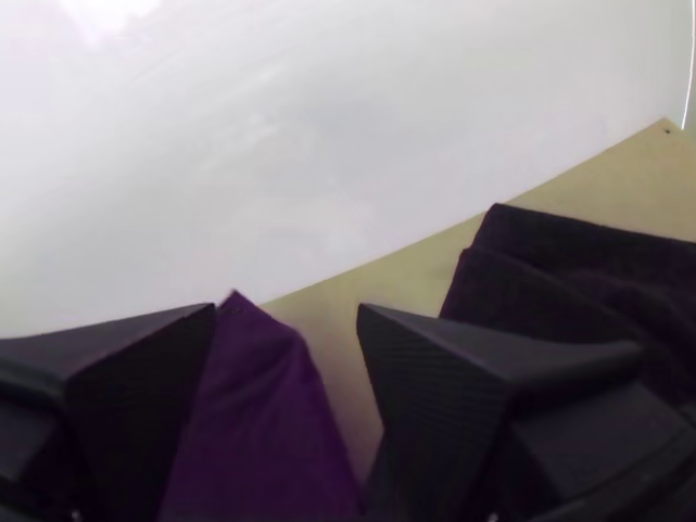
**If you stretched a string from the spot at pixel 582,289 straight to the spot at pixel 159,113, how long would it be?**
~353 mm.

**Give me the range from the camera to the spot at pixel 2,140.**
~256 mm.

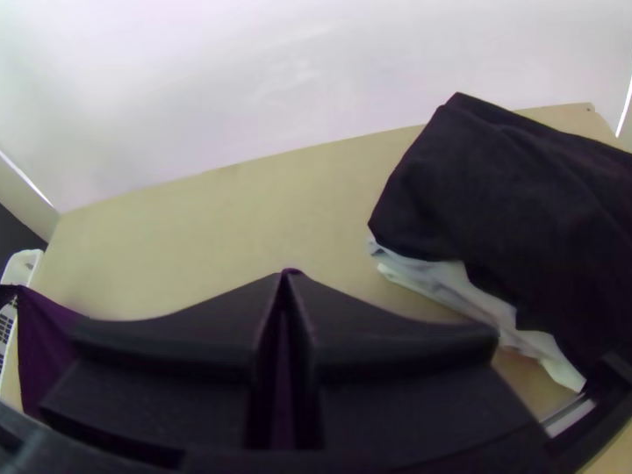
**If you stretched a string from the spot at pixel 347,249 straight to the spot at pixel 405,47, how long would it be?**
~335 mm.

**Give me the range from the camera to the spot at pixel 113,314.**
~371 mm.

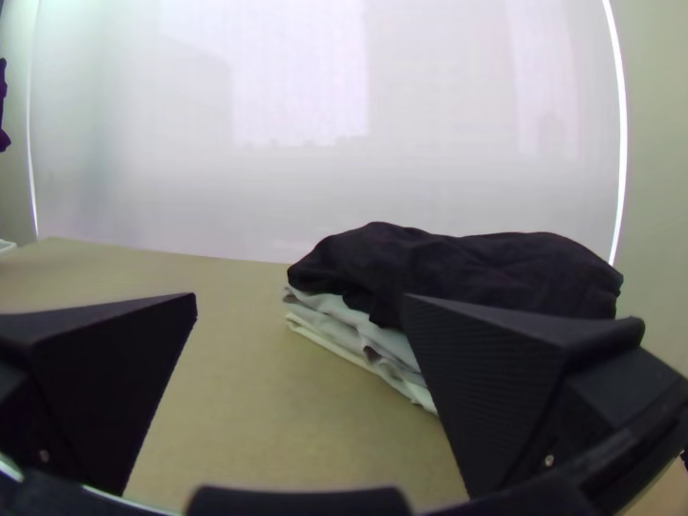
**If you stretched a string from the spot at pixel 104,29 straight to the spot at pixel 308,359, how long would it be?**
~1040 mm.

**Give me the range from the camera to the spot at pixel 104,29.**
~588 mm.

